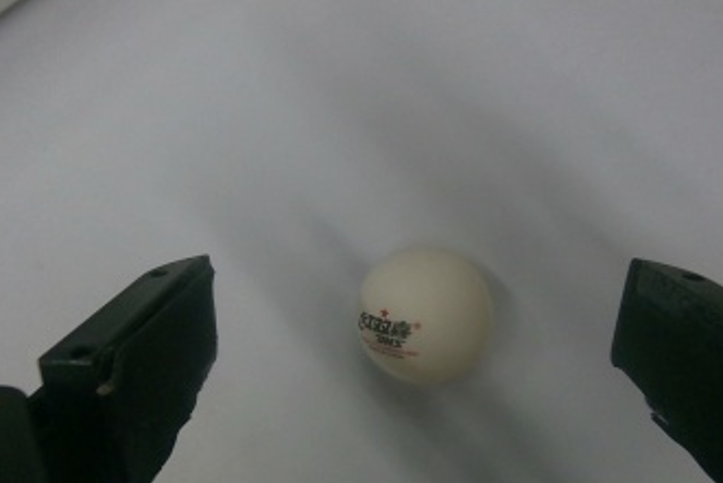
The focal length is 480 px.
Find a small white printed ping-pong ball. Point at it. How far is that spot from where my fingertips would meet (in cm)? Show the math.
Where the fingertips would meet: pixel (403, 283), depth ≈ 11.2 cm
Small white printed ping-pong ball: pixel (424, 315), depth ≈ 12.2 cm
Forward = object depth - fingertip depth = 12.2 - 11.2 = 1.0 cm
Right of the fingertips ≈ 0.6 cm
Down from the fingertips ≈ 0.9 cm
Distance = √(forward² + right² + down²) = √(1.0² + 0.6² + 0.9²) = 1.5 cm
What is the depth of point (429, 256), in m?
0.132
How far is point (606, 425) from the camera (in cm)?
15.3
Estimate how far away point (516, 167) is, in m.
0.173
